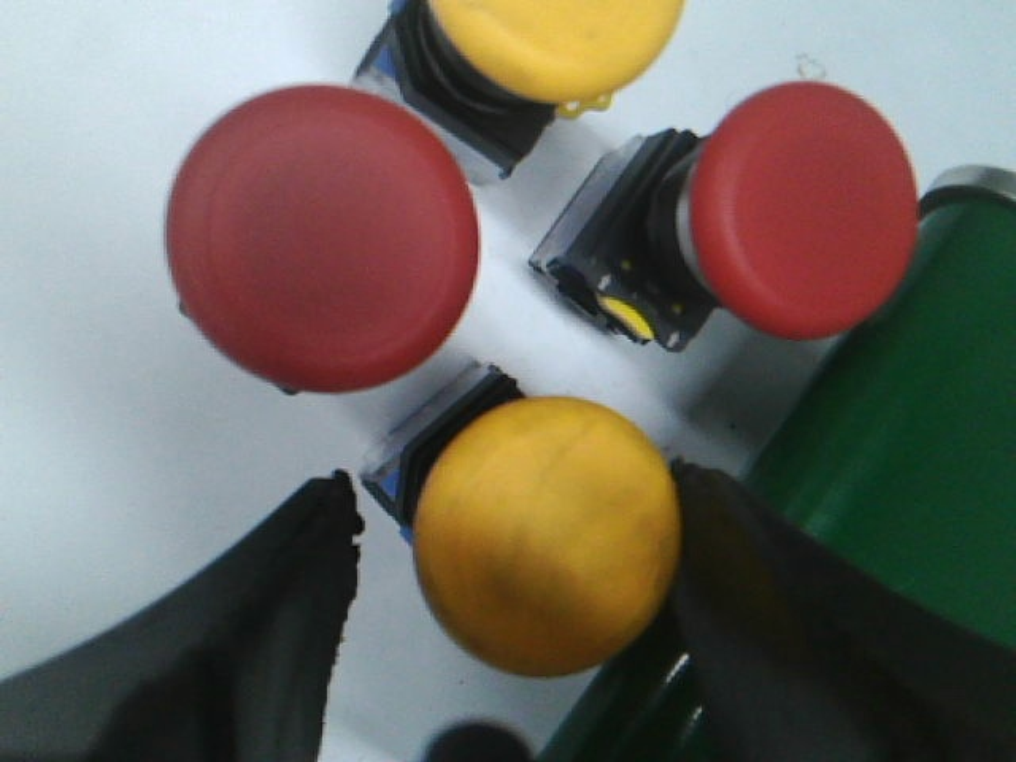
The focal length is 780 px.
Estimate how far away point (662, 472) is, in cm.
11.2
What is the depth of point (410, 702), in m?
0.177
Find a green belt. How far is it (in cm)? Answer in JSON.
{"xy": [907, 461], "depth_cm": 13.0}
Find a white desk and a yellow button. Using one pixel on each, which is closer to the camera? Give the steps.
White desk: at (96, 129), depth ~ 15.6 cm
Yellow button: at (548, 532), depth ~ 10.6 cm
Depths: 10.6 < 15.6
Answer: yellow button
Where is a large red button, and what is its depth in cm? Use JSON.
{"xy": [323, 240], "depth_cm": 9.5}
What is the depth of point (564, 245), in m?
0.162
